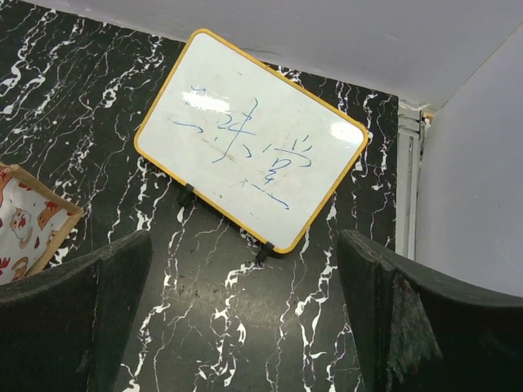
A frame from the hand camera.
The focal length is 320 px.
lateral move to align with the canvas bag near (x=37, y=218) (centimetres):
27.2 left
the canvas bag near (x=37, y=218) distance along gripper axis (centimetres):
15.9
sideways alignment to the whiteboard near (x=262, y=149) (centimetres):
1.3 right
